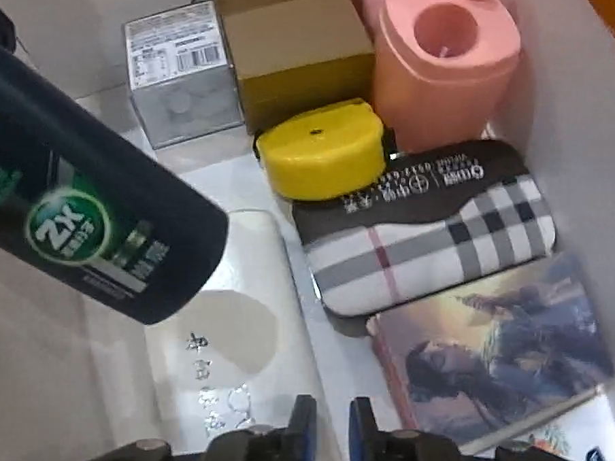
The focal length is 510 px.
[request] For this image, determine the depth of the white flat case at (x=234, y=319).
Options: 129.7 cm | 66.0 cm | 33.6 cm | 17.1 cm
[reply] 17.1 cm
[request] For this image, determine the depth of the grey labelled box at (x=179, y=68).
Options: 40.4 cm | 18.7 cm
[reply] 18.7 cm
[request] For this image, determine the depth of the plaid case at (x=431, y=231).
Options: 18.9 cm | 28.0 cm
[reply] 18.9 cm
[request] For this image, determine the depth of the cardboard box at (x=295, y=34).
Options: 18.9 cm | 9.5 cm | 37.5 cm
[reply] 18.9 cm
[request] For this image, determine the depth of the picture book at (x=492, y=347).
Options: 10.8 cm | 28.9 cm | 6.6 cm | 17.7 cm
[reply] 17.7 cm
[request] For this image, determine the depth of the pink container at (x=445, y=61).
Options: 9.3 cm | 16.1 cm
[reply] 16.1 cm
